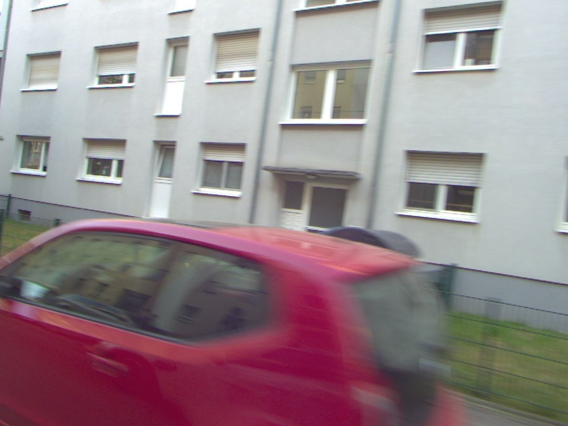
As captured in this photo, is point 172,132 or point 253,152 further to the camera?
point 172,132

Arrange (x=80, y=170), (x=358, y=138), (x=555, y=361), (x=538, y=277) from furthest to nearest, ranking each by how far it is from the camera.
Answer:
(x=80, y=170) → (x=358, y=138) → (x=538, y=277) → (x=555, y=361)

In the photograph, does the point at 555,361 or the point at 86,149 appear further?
the point at 86,149

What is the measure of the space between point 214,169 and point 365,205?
435 cm

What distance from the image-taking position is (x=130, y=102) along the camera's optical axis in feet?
44.5

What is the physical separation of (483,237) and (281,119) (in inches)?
200

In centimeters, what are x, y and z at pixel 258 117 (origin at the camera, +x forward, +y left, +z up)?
(1154, 64, 226)

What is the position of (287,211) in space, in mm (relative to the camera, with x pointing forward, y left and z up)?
(11239, -57, 35)

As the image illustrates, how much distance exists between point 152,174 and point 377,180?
6544 mm

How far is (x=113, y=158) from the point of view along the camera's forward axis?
1399 centimetres

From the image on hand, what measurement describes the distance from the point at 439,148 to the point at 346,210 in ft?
7.32

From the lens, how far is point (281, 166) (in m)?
11.2

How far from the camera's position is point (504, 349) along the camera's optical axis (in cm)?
643

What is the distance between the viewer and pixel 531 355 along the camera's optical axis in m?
6.29

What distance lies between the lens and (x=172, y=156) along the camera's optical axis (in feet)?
43.5

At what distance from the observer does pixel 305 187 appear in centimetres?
1104

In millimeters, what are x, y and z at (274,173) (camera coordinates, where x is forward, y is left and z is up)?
(10981, 240, 900)

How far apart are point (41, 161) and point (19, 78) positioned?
3.18 meters

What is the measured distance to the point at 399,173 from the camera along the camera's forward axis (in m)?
9.88

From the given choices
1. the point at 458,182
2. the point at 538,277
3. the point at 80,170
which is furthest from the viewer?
the point at 80,170

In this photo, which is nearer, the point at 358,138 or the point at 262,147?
the point at 358,138

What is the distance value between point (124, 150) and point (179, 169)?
2392 mm

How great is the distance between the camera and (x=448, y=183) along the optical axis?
9.59m
